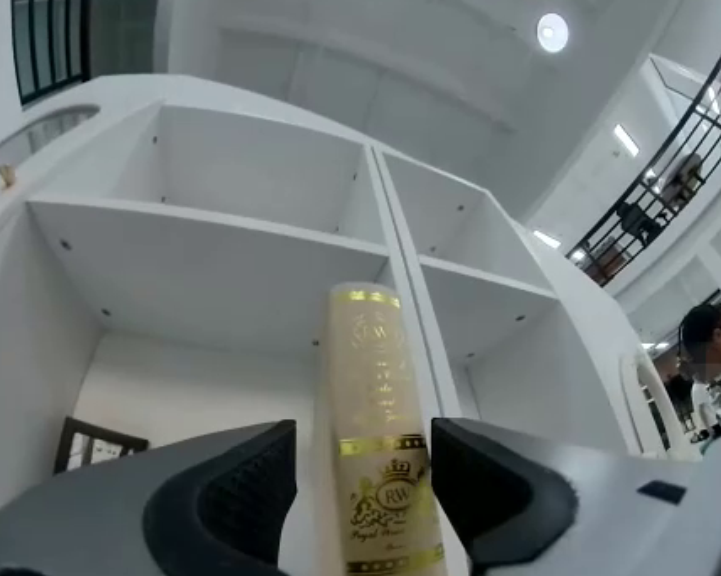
If I'm looking through this camera, how far away is pixel x=573, y=253? Reply in plain English.
The z-distance from the camera to pixel x=573, y=253 is 316.6 cm.
Find the distance between pixel x=334, y=149 and the camera. Reply in plain English.
Pixel x=334, y=149 appears at a camera distance of 44.4 cm.
What is the depth value of pixel x=396, y=464? Reply in plain English.
From where the picture was taken, pixel x=396, y=464 is about 9.5 cm away.
checking depth order, pixel x=341, y=462 or pixel x=305, y=406 nearer the camera? Reply in plain English.
Of pixel x=341, y=462 and pixel x=305, y=406, the one in front from the camera's view is pixel x=341, y=462.
Camera-to-pixel x=558, y=202 range? Reply in plain English.
Measured from the camera, pixel x=558, y=202 is 354.6 cm away.
Measure pixel x=558, y=202 to pixel x=305, y=406, straight line. Reply in plain English.
The distance from pixel x=558, y=202 to pixel x=305, y=406 is 496.3 cm.
Find the distance between pixel x=506, y=292 and the camera. Reply in plain English.
The z-distance from the camera to pixel x=506, y=292 is 30.4 cm.
Pixel x=573, y=253 from pixel x=334, y=149, distance? Reply in plain English.
The distance separating pixel x=573, y=253 and pixel x=334, y=149 is roughly 427.3 cm.
